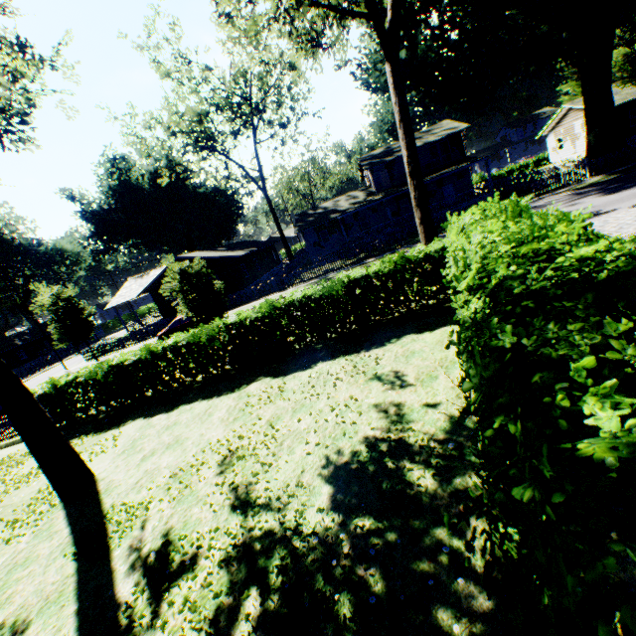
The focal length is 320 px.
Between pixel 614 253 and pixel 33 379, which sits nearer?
pixel 614 253

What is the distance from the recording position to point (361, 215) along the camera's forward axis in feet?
124

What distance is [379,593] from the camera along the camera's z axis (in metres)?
3.76

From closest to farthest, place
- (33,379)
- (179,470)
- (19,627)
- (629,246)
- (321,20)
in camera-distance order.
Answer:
(629,246), (19,627), (179,470), (321,20), (33,379)

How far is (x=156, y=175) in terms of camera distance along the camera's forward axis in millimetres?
48625

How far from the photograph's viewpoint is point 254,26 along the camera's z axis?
1134cm

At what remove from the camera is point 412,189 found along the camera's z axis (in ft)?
44.7

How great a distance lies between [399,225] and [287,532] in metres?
36.1

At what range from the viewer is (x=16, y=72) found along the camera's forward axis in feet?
32.5

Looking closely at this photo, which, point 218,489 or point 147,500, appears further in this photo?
point 147,500

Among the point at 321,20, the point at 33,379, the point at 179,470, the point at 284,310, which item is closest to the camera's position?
the point at 179,470

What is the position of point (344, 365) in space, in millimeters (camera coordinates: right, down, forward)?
(822, 1474, 9930)

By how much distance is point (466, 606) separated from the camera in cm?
335

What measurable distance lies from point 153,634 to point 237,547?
4.49 feet

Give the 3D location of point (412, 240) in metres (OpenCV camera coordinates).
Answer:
(8.61, -6.99, 28.84)

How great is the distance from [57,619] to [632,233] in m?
18.2

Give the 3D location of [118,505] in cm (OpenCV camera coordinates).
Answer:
(-465, 437, 741)

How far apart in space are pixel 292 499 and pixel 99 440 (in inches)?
380

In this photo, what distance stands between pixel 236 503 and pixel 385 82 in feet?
106

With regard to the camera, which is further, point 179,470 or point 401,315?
point 401,315

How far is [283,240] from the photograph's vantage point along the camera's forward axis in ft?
156

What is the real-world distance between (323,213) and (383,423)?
36471mm

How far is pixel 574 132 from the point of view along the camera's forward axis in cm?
3650
